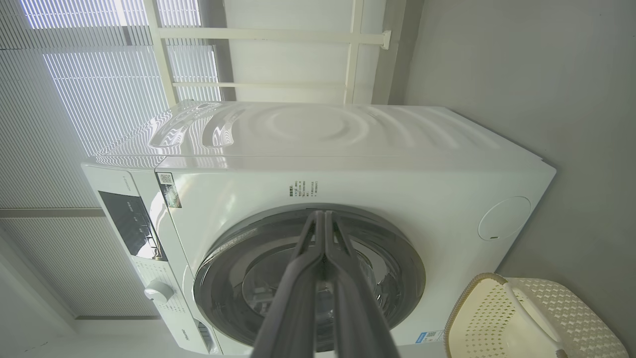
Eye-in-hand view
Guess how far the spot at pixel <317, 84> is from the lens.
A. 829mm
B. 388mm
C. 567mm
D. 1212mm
D
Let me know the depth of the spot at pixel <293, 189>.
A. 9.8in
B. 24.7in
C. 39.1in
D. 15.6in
D
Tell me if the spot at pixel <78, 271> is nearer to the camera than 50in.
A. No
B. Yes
A
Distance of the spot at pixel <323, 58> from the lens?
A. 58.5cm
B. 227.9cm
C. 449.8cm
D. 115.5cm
D
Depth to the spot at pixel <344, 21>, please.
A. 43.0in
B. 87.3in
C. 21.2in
A
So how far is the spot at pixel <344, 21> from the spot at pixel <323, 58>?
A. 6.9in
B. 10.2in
A
